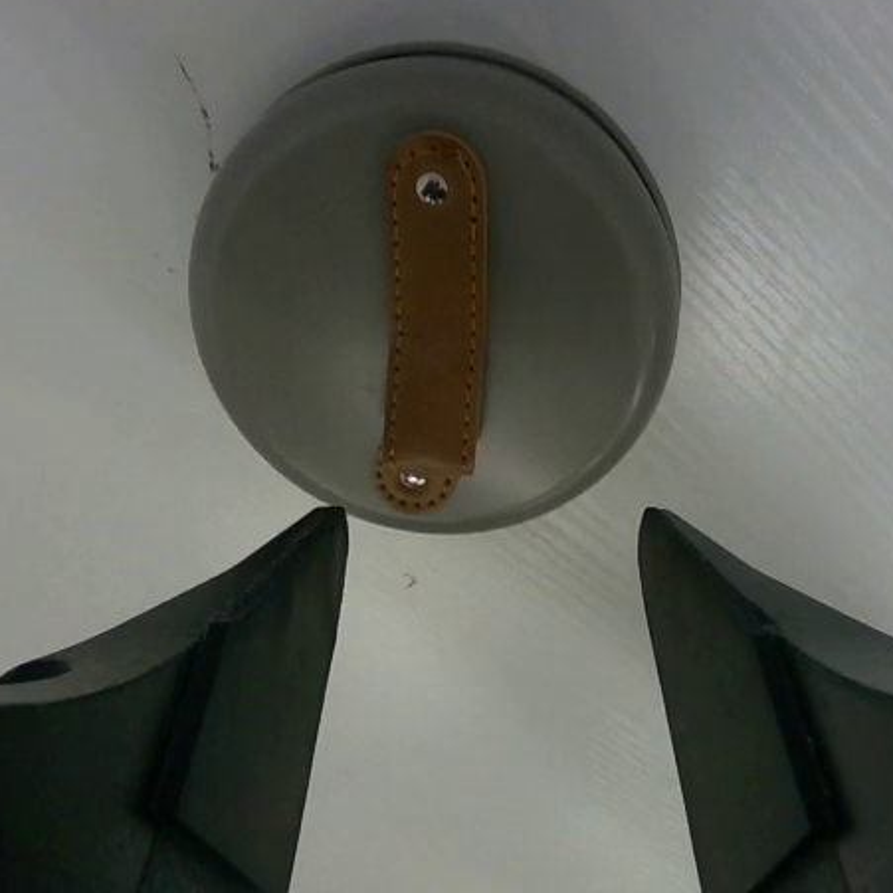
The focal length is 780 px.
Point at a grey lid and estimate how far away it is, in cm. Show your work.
Pixel: (432, 280)
Edge pixels: (191, 291), (678, 291)
Size in pixels = 678 - 191 = 487 px
True size: about 10.3 cm
Distance from the camera = focal length * true size / size in pixels = 780 * 10.3 / 487 = 16.5 cm
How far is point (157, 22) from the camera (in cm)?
15.8
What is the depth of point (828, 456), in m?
0.193
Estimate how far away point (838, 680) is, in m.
0.069
